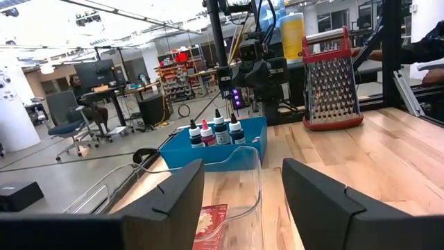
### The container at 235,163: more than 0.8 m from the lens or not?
no

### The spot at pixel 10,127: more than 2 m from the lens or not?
yes

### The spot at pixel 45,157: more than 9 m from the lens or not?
no

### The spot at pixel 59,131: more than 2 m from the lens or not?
yes

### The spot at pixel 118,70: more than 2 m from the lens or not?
yes

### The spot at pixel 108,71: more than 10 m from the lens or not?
no

